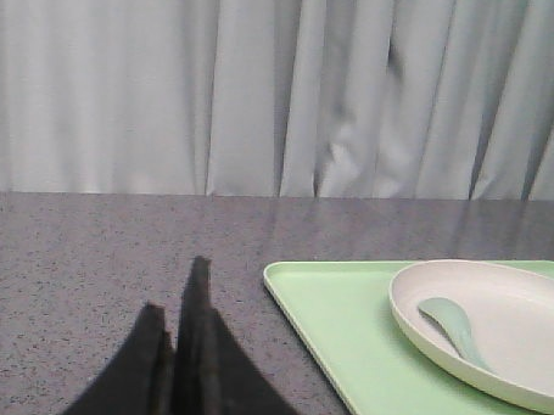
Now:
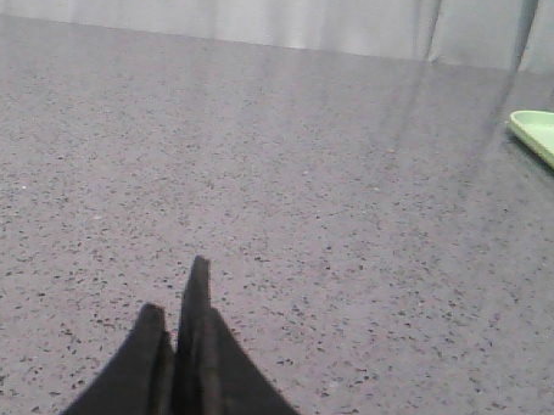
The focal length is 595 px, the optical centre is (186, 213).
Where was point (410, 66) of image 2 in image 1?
[192, 204]
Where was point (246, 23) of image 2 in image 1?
[41, 175]
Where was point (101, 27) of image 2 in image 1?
out of view
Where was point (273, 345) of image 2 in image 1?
out of view
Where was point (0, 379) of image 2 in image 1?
out of view
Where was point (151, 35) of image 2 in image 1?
out of view
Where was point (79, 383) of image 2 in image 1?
out of view
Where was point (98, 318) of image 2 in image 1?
out of view
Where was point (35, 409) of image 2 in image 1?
out of view
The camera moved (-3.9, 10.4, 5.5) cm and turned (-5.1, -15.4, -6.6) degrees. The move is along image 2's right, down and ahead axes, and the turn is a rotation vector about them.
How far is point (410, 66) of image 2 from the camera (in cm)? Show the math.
Same point in image 1: (192, 204)
Lens distortion: small
With the camera's turn undone = (192, 204) rotated by (5.1, 15.4, 6.6) degrees = (361, 159)
Shift in y = 159 - 66 = 93 px
Pixels from centre = 159 - 213 = -54 px
Depth = (focal length · move down - pixels from centre · move ahead) / shift = (595 · 10.4 - (-54) · 5.5) / 93 = (6188 - (-297)) / 93 = 6485 / 93 = 69.7 cm
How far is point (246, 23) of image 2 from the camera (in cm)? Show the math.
Same point in image 1: (41, 175)
Lens distortion: small
With the camera's turn undone = (41, 175) rotated by (5.1, 15.4, 6.6) degrees = (211, 116)
Shift in y = 116 - 23 = 93 px
Pixels from centre = 116 - 213 = -97 px
Depth = (focal length · move down - pixels from centre · move ahead) / shift = (595 · 10.4 - (-97) · 5.5) / 93 = (6188 - (-533.5)) / 93 = 6721.5 / 93 = 72.3 cm
